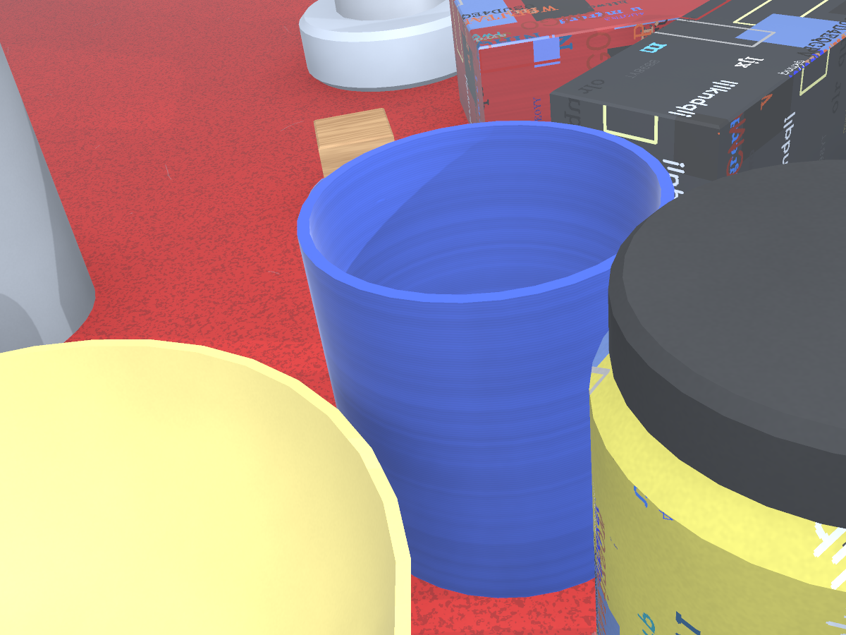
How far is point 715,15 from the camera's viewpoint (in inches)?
14.02

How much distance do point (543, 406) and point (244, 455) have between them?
8.5cm

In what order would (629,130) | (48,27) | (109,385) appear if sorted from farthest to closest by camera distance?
(48,27) > (629,130) > (109,385)

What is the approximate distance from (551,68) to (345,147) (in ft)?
0.316

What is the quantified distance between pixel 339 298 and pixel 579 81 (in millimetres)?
154

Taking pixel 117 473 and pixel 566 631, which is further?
pixel 117 473

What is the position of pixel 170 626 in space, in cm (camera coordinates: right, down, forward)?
(-6.4, 7.9, 23.9)

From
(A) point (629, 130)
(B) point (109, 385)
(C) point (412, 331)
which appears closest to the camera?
(C) point (412, 331)

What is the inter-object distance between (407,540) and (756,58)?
0.200 metres

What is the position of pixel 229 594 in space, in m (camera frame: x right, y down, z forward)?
(-0.049, 0.070, 0.237)

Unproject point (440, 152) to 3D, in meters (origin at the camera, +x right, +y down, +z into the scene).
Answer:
(0.005, -0.046, 0.262)

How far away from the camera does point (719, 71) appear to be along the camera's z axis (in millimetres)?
311

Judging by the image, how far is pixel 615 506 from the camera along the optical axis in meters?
0.135

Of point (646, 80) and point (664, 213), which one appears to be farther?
point (646, 80)

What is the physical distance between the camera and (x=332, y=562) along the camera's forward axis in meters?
0.216

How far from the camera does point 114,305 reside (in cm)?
38.4

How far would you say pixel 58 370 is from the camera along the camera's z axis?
0.259 meters

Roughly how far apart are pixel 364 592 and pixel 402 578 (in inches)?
0.95

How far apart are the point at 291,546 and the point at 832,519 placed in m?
0.150

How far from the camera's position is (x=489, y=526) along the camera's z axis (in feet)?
0.740

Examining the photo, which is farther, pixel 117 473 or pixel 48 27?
pixel 48 27

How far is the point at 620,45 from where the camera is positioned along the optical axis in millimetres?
407

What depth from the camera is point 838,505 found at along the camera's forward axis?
0.105 metres
